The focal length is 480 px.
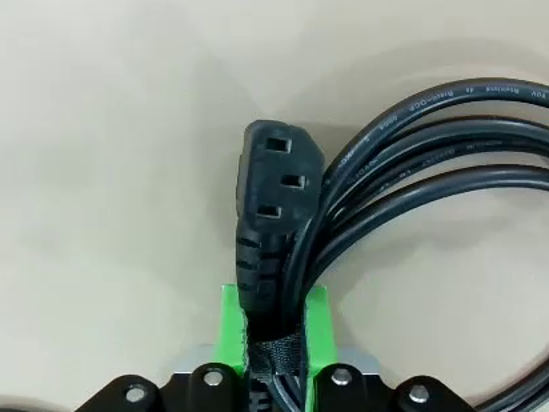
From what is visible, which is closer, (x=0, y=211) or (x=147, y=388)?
(x=147, y=388)

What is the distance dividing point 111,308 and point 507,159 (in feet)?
0.46

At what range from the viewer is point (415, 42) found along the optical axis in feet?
0.41

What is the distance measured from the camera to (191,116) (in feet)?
0.44

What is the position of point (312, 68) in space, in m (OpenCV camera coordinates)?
(0.011, -0.038, 0.130)

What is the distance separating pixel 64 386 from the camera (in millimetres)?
171

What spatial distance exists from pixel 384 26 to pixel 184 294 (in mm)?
104

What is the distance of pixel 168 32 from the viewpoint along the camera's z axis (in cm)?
12.6

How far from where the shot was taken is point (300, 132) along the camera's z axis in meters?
0.12

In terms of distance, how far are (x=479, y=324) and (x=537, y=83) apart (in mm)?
86

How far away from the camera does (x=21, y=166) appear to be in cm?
14.0

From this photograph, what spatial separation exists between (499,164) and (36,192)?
0.483 feet

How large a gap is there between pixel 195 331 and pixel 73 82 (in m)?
0.09

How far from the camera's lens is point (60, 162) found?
5.49 inches

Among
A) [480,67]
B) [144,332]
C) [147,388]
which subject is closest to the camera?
[147,388]

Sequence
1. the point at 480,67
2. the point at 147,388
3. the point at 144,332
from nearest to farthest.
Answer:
1. the point at 147,388
2. the point at 480,67
3. the point at 144,332

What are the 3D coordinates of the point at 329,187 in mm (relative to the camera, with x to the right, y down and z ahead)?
(15, -5, 131)

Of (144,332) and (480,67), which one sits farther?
(144,332)

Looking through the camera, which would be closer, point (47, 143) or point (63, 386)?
point (47, 143)

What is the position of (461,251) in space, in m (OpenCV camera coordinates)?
(0.062, 0.014, 0.149)

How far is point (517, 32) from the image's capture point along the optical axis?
0.12 metres

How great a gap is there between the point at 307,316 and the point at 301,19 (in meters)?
0.08

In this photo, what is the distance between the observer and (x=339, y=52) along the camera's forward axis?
0.13 metres
